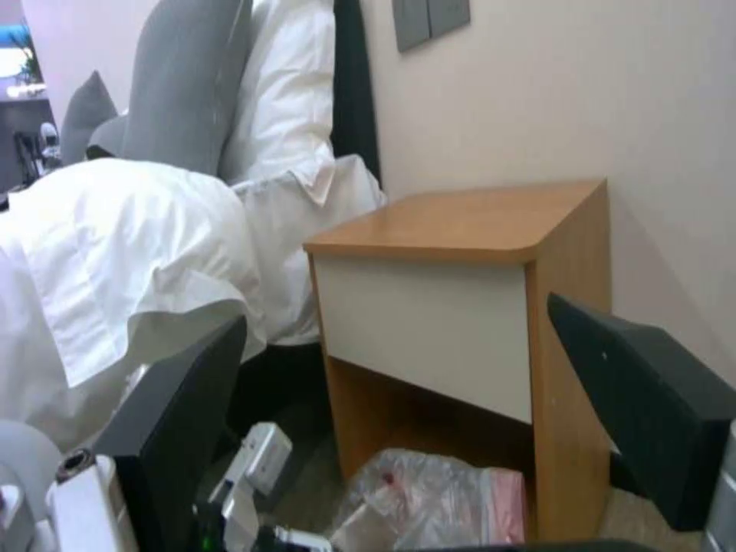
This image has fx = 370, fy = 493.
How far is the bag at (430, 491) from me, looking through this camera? Around 37.9 cm
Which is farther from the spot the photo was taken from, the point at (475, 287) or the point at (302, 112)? The point at (302, 112)
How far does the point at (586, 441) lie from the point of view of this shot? Around 59.3 cm
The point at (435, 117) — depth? Around 81.9 cm
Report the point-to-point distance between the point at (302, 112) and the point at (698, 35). Around 67.0 cm
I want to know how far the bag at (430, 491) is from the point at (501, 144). Around 54.5 cm
